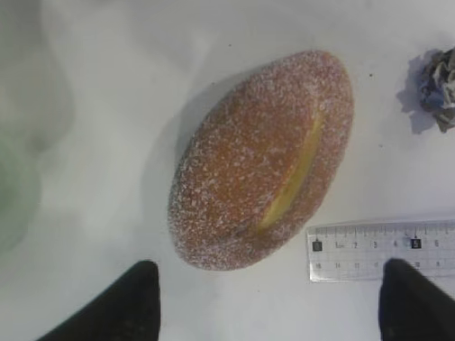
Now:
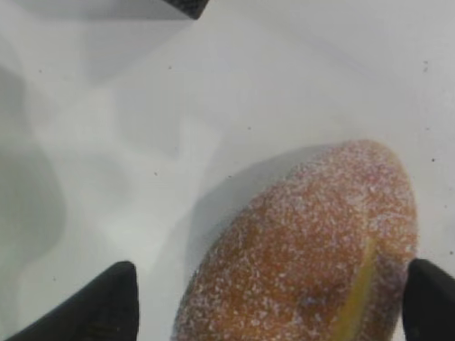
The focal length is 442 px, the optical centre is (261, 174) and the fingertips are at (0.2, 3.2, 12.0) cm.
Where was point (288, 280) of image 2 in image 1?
[261, 134]
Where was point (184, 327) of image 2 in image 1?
[184, 173]
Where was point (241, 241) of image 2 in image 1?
[227, 110]
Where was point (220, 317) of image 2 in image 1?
[211, 161]
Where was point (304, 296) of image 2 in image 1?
[271, 146]
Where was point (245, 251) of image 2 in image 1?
[230, 116]
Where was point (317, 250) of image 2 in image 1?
[282, 116]
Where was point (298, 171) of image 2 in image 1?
[270, 65]
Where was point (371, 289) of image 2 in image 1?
[318, 145]
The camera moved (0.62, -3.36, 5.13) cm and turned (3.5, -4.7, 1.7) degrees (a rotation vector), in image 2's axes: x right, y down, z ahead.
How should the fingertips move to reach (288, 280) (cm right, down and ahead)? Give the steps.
In image 1: (261, 134)
Lens distortion: small
Without the rotation = (261, 134) rotated by (-3.5, 4.7, -1.7) degrees = (296, 161)
Shift in y = 161 − 280 = -119 px
Pixels from centre = 161 − 174 = -13 px
Depth = (focal length × move down − pixels from centre × move ahead) ÷ shift = (442 × (-3.36) − (-13) × 5.13) ÷ (-119) = (-1485.12 − (-66.69)) ÷ (-119) = -1418.43 ÷ (-119) = 11.9 cm
Right of the camera = (x − centre x) × depth ÷ focal length = (288 − 261) × 11.9 ÷ 442 = 0.7 cm
Down from the camera = (y − centre y) × depth ÷ focal length = (280 − 174) × 11.9 ÷ 442 = 2.9 cm
Offset = (right, down, depth) − fingertips = (0.7, 2.9, 11.9) − (0.2, 3.2, 12.0) = (0.5, -0.3, -0.1) cm
Would closing now pinch that exact spot? yes
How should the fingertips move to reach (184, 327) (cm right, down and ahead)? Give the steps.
In image 1: (184, 173)
Lens distortion: small
Without the rotation = (184, 173) rotated by (-3.5, 4.7, -1.7) degrees = (221, 202)
Shift in y = 202 − 327 = -125 px
Pixels from centre = 202 − 174 = 28 px
Depth = (focal length × move down − pixels from centre × move ahead) ÷ shift = (442 × (-3.36) − 28 × 5.13) ÷ (-125) = (-1485.12 − 143.64) ÷ (-125) = -1628.76 ÷ (-125) = 13.0 cm
Right of the camera = (x − centre x) × depth ÷ focal length = (184 − 261) × 13.0 ÷ 442 = -2.3 cm
Down from the camera = (y − centre y) × depth ÷ focal length = (327 − 174) × 13.0 ÷ 442 = 4.5 cm
Offset = (right, down, depth) − fingertips = (-2.3, 4.5, 13.0) − (0.2, 3.2, 12.0) = (-2.5, 1.3, 1.0) cm
Would closing now pinch that exact spot? maybe
